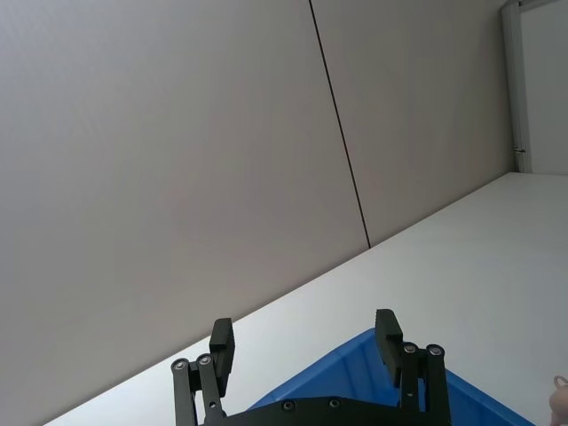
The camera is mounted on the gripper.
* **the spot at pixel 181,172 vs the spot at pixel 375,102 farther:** the spot at pixel 375,102
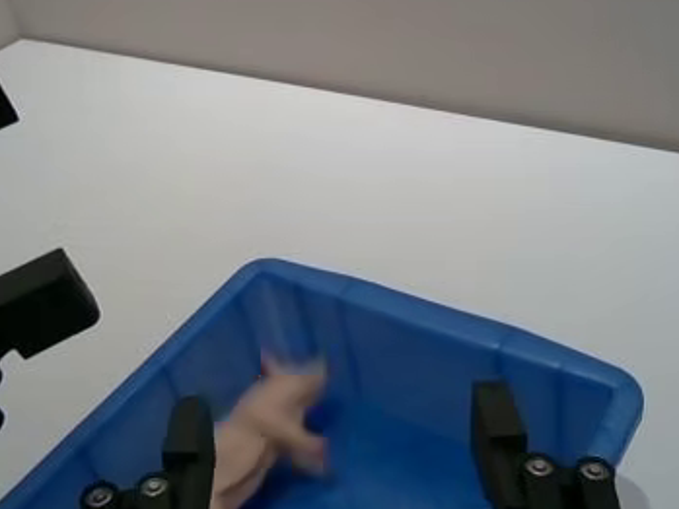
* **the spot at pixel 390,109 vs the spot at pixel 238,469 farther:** the spot at pixel 390,109
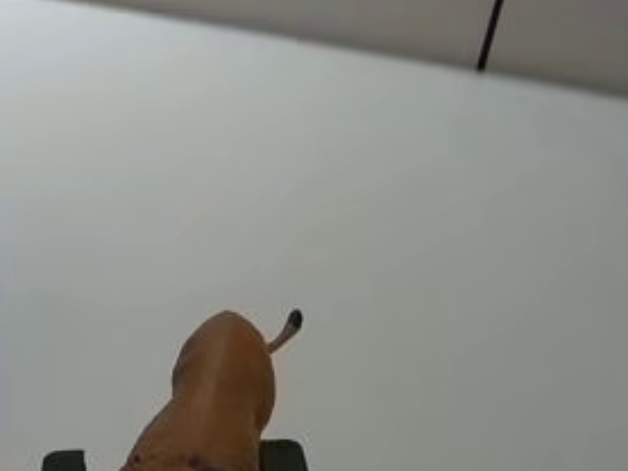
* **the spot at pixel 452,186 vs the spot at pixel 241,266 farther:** the spot at pixel 452,186
